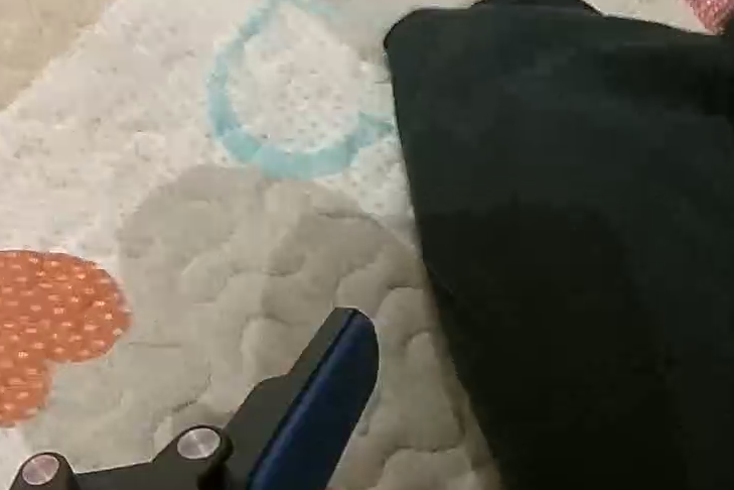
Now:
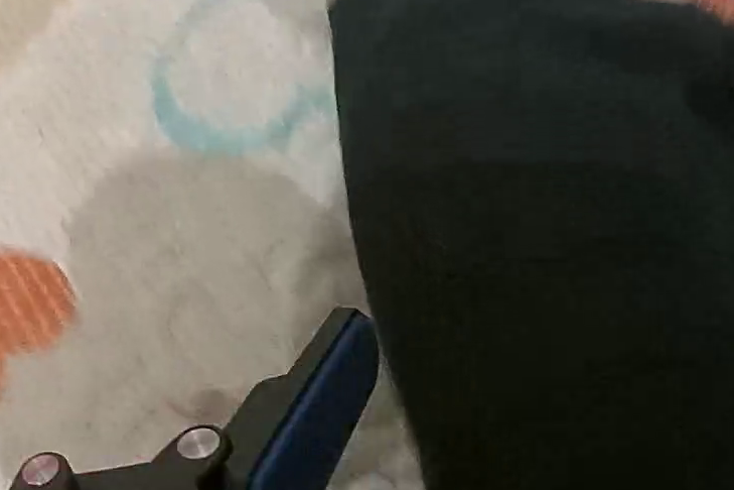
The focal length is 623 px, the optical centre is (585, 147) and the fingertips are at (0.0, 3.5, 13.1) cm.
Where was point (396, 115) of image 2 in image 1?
[457, 144]
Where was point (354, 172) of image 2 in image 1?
[420, 199]
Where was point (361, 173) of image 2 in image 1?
[426, 200]
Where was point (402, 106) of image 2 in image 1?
[462, 135]
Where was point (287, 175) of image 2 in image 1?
[351, 197]
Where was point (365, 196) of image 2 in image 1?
[431, 222]
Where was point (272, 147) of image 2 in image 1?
[334, 168]
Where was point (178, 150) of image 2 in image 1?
[238, 165]
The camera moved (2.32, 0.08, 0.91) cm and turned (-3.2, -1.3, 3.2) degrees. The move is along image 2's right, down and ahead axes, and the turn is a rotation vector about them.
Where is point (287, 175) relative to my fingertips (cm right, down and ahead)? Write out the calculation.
Same point in image 1: (351, 197)
Lens distortion: too large to triangulate
Depth by eye ≈ 17.1 cm
Right of the camera ≈ -8.9 cm
Down from the camera ≈ 0.8 cm
From the fingertips = (right, down, depth) - fingertips = (-8.9, 0.8, 17.1) - (0.0, 3.5, 13.1) = (-8.9, -2.7, 4.0) cm
Between the fingers? no
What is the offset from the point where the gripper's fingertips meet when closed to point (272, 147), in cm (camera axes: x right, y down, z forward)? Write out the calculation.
Same point in image 1: (334, 168)
Lens distortion: too large to triangulate
Depth by eye ≈ 17.5 cm
Right of the camera ≈ -9.6 cm
Down from the camera ≈ 0.0 cm
From the fingertips = (right, down, depth) - fingertips = (-9.6, 0.0, 17.5) - (0.0, 3.5, 13.1) = (-9.6, -3.5, 4.4) cm
Between the fingers? no
